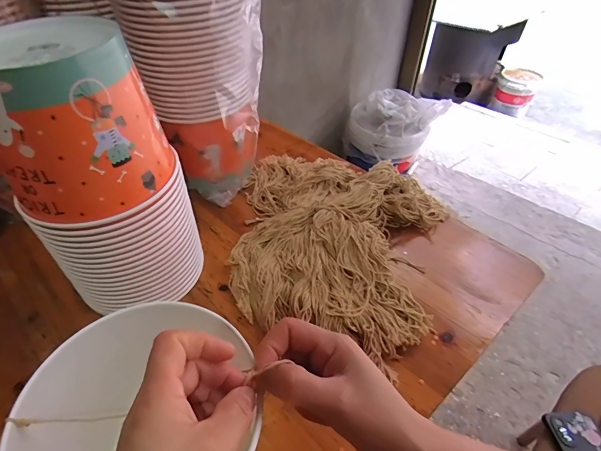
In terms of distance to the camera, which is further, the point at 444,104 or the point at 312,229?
the point at 444,104

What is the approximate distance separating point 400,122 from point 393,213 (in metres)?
0.93

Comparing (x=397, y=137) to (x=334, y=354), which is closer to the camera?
(x=334, y=354)

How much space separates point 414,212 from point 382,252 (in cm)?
11.1

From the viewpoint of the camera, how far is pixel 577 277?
4.329 feet

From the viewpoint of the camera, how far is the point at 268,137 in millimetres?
740

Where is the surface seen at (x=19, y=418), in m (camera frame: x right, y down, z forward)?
(-0.187, 0.129, 0.223)

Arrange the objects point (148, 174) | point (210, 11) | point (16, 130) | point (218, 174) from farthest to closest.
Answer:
point (218, 174) → point (210, 11) → point (148, 174) → point (16, 130)

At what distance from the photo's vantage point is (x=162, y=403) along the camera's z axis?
6.94 inches

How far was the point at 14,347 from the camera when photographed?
39.9 centimetres

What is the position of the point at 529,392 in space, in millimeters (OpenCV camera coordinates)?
(661, 487, 1065)

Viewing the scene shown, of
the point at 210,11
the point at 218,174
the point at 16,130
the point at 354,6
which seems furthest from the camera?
the point at 354,6

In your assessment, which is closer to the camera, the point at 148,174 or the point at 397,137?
the point at 148,174

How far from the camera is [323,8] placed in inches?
49.97

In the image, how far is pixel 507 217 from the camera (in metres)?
1.59

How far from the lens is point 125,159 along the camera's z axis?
0.32m

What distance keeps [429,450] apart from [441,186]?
1.66 m

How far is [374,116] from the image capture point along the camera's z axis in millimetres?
1374

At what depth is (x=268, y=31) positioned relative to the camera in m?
1.17

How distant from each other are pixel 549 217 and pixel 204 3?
1.65 m

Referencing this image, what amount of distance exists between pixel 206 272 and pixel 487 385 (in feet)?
3.25

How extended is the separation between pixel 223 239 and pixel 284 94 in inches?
38.38

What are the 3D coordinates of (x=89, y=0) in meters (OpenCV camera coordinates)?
(-0.277, -0.292, 0.473)
